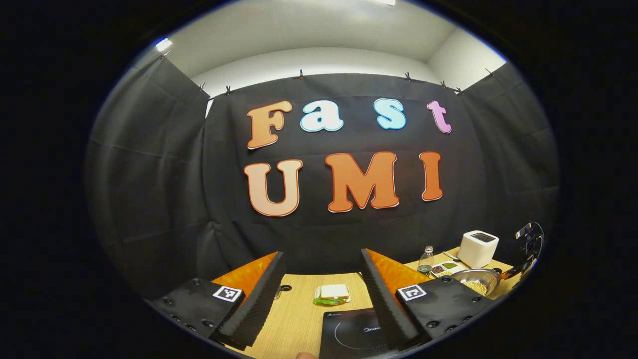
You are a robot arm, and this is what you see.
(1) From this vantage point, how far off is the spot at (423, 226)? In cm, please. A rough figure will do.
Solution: approx. 73 cm
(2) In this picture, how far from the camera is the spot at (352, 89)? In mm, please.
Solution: approx. 772 mm
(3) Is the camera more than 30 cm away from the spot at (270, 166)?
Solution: yes
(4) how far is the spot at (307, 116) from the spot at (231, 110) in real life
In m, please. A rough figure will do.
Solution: approx. 0.52 m
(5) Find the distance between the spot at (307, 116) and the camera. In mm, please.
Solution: approx. 763 mm
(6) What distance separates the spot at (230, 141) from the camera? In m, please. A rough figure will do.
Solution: approx. 0.80 m
